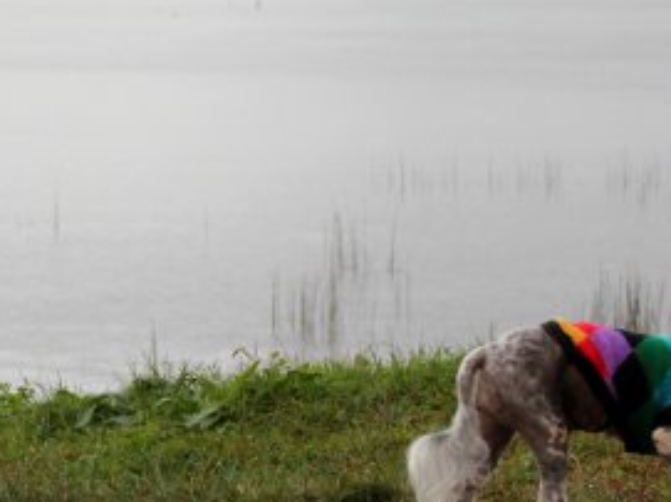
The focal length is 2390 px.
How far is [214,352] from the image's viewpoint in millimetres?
21958

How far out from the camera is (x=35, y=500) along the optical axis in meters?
9.90

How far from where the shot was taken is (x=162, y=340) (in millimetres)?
22712

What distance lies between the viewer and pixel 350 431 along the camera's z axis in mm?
12176

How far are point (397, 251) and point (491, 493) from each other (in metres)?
19.2

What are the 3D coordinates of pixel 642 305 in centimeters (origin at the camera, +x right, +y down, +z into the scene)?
(307, 54, 2434)

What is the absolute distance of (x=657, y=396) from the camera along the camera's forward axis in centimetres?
946

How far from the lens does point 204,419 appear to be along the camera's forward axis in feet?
40.4

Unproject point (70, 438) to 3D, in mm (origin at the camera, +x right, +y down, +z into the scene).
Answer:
(-1342, 954, 12099)

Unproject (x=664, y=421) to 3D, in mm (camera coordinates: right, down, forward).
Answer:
(1267, 656, 9415)

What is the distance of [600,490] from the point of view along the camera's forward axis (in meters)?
10.6

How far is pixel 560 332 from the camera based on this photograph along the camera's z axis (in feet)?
31.2

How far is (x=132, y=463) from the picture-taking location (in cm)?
1116

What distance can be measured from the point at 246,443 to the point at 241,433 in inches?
12.3
